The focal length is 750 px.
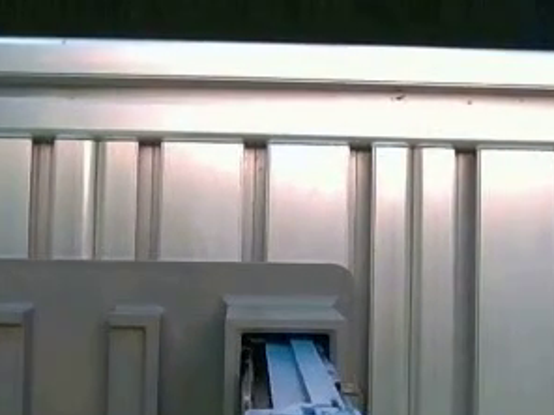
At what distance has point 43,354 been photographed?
261mm

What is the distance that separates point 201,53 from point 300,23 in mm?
840

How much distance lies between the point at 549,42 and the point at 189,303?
0.99 metres

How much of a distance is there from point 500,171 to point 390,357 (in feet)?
0.27

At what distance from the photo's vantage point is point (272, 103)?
0.28 m

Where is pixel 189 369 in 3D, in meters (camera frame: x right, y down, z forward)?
(-0.031, 0.057, 0.264)

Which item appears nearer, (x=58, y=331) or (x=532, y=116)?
(x=58, y=331)

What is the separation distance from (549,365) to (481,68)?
4.53 inches

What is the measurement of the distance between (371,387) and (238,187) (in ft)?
0.29

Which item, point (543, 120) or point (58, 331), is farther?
point (543, 120)

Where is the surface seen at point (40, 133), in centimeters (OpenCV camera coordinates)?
(-8.9, -2.8, 27.5)

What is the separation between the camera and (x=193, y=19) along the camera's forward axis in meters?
1.08

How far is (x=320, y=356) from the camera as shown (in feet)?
0.74

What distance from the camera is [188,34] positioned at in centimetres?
108.0

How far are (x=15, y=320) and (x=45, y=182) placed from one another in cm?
5.2

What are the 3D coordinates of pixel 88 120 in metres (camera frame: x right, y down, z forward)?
(-0.070, -0.033, 0.274)

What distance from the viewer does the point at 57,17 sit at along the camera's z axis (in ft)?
3.52

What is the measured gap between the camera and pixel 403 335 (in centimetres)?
28.0

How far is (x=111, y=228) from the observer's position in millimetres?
274

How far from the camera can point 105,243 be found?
0.27 m
